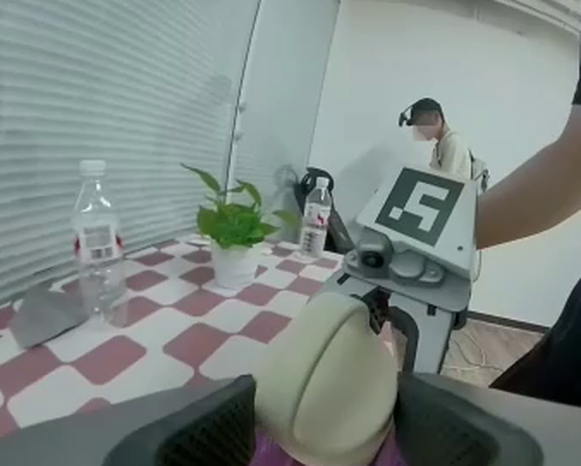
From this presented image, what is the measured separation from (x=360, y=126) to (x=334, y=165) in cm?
36.4

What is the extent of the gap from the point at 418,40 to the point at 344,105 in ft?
2.783

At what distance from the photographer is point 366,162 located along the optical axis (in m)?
1.891

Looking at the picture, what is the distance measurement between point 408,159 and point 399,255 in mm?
1923

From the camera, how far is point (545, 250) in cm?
159.4

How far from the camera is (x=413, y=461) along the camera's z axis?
0.079 metres

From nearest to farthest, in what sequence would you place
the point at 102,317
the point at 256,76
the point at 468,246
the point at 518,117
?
the point at 468,246
the point at 102,317
the point at 256,76
the point at 518,117

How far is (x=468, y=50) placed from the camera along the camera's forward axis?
159.2cm

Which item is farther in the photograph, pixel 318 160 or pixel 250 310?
pixel 318 160

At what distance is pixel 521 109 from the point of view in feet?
5.060

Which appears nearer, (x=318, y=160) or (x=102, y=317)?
(x=102, y=317)

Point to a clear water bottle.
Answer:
(95, 241)

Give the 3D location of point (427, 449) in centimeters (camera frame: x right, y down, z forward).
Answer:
(5.0, 8.4, 7.2)

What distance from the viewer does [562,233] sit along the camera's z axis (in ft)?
4.997

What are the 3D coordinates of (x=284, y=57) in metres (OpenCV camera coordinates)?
(-0.048, -0.850, 1.142)

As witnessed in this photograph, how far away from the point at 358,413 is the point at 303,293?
1.438 ft

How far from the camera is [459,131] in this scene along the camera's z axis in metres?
1.706

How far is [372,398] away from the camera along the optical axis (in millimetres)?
96
